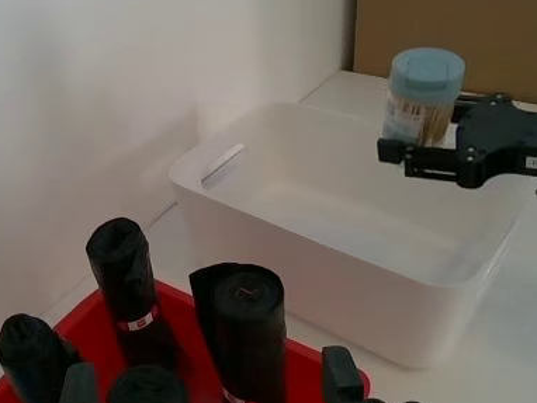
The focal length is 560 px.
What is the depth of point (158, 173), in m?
0.671
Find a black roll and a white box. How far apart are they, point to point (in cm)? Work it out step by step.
Black roll: pixel (238, 298), depth ≈ 34.7 cm
White box: pixel (316, 181), depth ≈ 66.9 cm
Gap across the image ≈ 14.7 cm
Depth gap = 66.9 − 34.7 = 32.2 cm
Total distance = √(gap across the image² + depth gap²) = √(14.7² + 32.2²) = 35.4 cm
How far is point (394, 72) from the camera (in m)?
0.410
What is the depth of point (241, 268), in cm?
36.4
